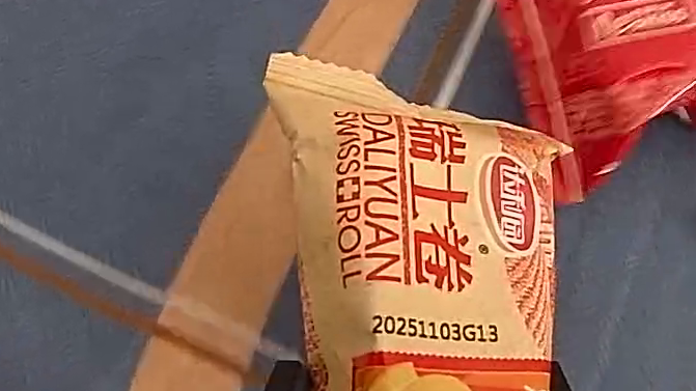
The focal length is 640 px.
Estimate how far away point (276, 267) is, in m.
0.161
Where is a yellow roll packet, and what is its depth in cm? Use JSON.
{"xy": [425, 325], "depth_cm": 9.3}
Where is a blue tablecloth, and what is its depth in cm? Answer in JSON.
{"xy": [0, 45], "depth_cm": 16.9}
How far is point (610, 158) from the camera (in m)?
0.157
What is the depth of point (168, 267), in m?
0.157
